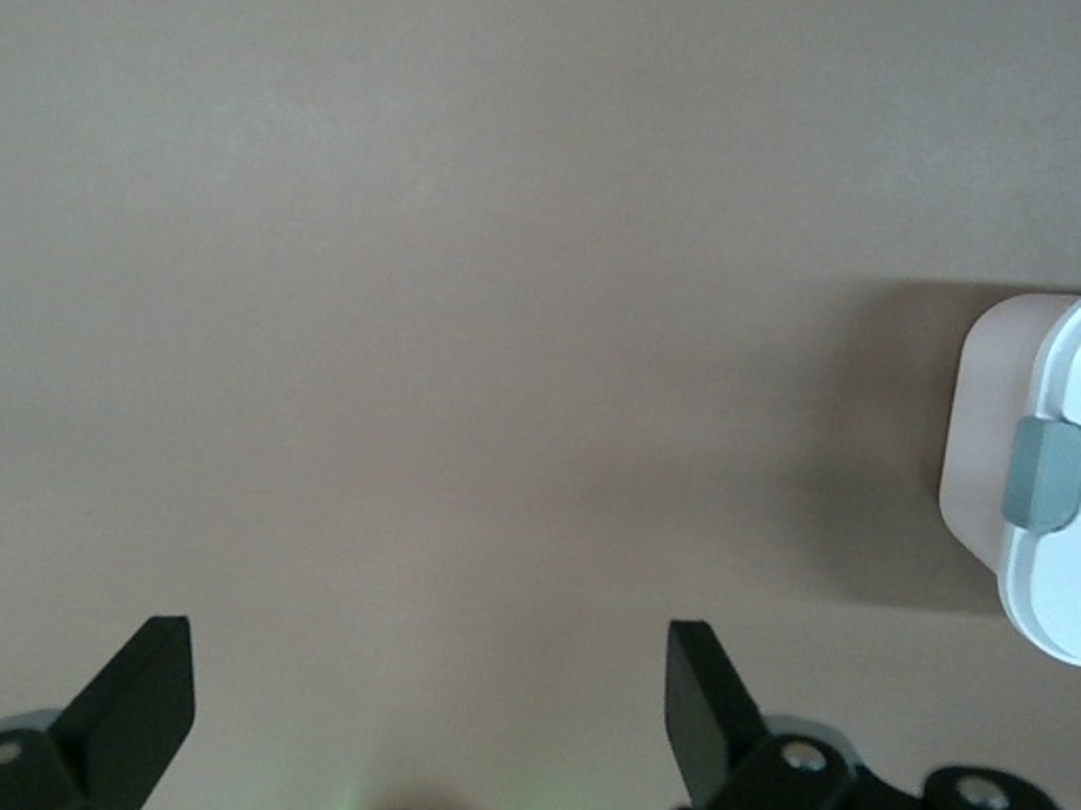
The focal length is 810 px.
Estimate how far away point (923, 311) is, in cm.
59.9
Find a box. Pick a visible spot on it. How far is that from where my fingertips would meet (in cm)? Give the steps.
Where the fingertips would meet: pixel (428, 663), depth: about 16.4 cm
Box: pixel (1075, 502), depth: about 45.6 cm
Forward = object depth - fingertip depth = 45.6 - 16.4 = 29.2 cm
Right of the fingertips: about 35.0 cm
Down from the fingertips: about 2.0 cm
Total distance = sqrt(forward^2 + right^2 + down^2) = sqrt(29.2^2 + 35.0^2 + 2.0^2) = 45.6 cm
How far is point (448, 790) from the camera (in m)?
0.690
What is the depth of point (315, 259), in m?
0.619
